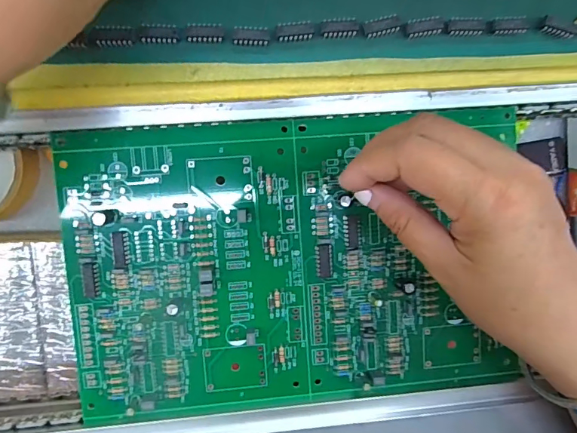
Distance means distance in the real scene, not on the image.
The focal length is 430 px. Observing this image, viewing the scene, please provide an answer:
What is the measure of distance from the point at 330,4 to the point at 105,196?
15.9 cm

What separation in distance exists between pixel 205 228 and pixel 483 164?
0.484 ft

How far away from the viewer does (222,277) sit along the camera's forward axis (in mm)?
247

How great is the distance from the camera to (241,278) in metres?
0.248

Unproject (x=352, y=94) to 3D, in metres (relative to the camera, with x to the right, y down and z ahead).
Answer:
(0.036, -0.068, 0.238)

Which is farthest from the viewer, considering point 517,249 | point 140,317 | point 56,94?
point 140,317

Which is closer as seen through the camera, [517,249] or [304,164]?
[517,249]

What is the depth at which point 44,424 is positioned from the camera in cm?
24.9

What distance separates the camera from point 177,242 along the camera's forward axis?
0.242 m

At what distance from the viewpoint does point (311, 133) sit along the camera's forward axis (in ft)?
0.802

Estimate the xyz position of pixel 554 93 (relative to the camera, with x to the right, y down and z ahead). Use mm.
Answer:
(156, -72, 250)

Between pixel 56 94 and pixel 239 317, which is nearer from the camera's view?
pixel 56 94

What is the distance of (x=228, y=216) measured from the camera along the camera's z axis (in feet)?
0.802

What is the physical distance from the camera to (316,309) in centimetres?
25.4

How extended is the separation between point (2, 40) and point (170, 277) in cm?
14.1

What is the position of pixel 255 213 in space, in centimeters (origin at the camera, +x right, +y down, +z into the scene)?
(-1.9, -0.2, 24.5)

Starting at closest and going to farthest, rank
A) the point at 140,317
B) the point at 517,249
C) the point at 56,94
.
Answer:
the point at 517,249 < the point at 56,94 < the point at 140,317

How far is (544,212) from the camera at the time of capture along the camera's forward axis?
164 millimetres

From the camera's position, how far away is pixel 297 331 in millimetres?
254

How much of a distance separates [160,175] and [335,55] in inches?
4.56

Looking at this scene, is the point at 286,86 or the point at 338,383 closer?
the point at 286,86

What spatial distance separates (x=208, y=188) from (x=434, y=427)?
0.639ft

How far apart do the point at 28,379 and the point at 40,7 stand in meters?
0.303
